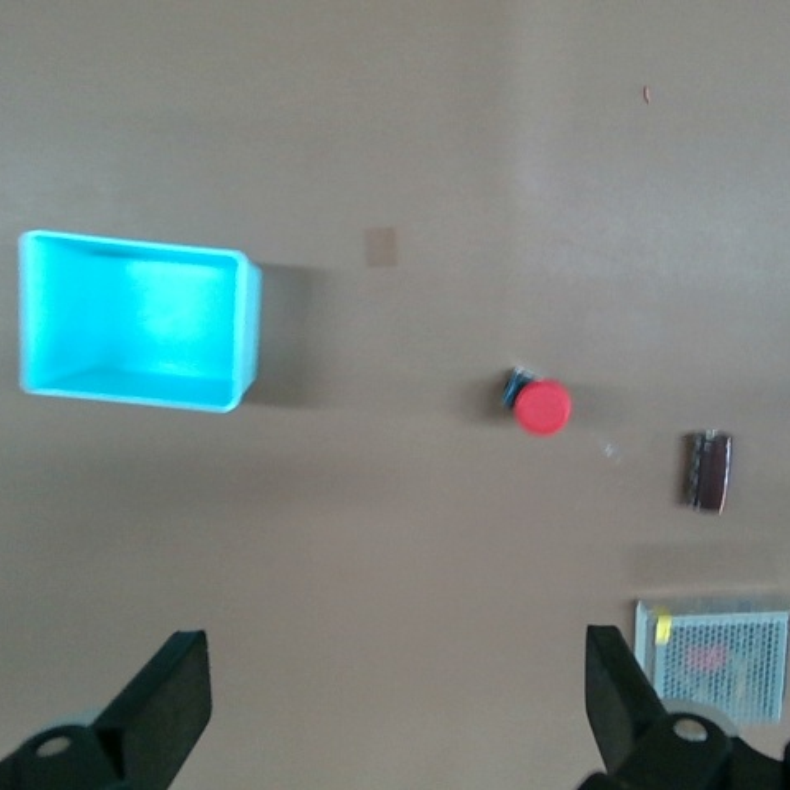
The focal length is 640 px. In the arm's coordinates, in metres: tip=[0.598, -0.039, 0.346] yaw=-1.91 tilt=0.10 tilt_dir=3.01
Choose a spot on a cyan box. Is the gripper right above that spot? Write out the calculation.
Cyan box: at (242, 338)
Going straight down, the gripper lands at: (419, 400)
Error right in the picture ≈ -0.121 m
Error up in the picture ≈ 0.057 m
Picture right, in the arm's axes = (cos(yaw), sin(yaw)) = (cos(-1.91), sin(-1.91)) = (-0.333, -0.943)
Picture up, in the arm's axes = (-sin(yaw), cos(yaw)) = (0.943, -0.333)
Move = error right × picture right + error up × picture up = -0.121 × (-0.333, -0.943) + 0.057 × (0.943, -0.333) = (0.094, 0.095) m
Target = tip + move = (0.598, -0.039) + (0.094, 0.095) = (0.692, 0.056) m
Distance to move = √(0.094² + 0.095²) = 0.134 m
Lined up (within 0.02 m)? 0.134 ≥ 0.02, so no
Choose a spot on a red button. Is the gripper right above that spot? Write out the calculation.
Red button: at (539, 408)
Going straight down, the gripper lands at: (419, 400)
Error right in the picture ≈ 0.083 m
Error up in the picture ≈ 0.006 m
Picture right, in the arm's axes = (cos(yaw), sin(yaw)) = (cos(-1.91), sin(-1.91)) = (-0.333, -0.943)
Picture up, in the arm's axes = (-sin(yaw), cos(yaw)) = (0.943, -0.333)
Move = error right × picture right + error up × picture up = 0.083 × (-0.333, -0.943) + 0.006 × (0.943, -0.333) = (-0.022, -0.080) m
Target = tip + move = (0.598, -0.039) + (-0.022, -0.080) = (0.576, -0.119) m
Distance to move = √((-0.022)² + (-0.080)²) = 0.083 m
Lined up (within 0.02 m)? 0.083 ≥ 0.02, so no
